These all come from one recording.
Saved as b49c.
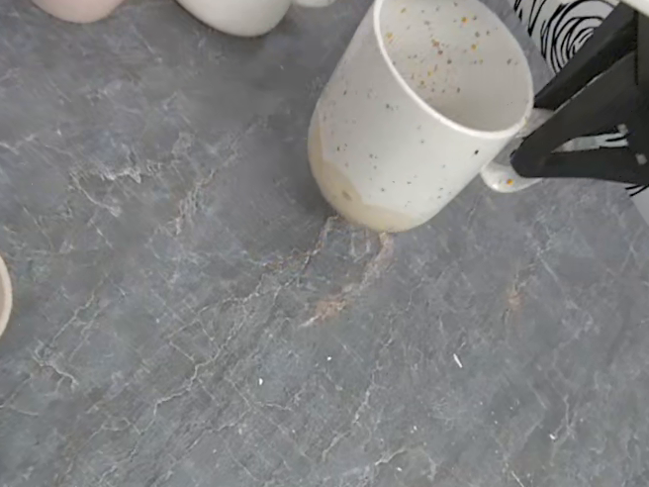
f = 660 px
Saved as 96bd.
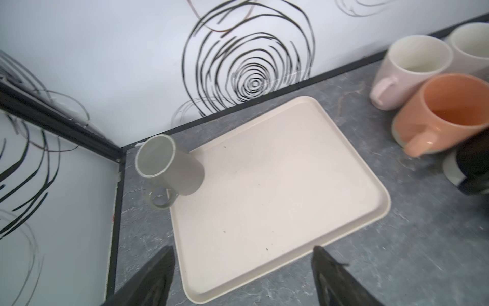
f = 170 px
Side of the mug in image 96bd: right.
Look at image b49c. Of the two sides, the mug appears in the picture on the right.
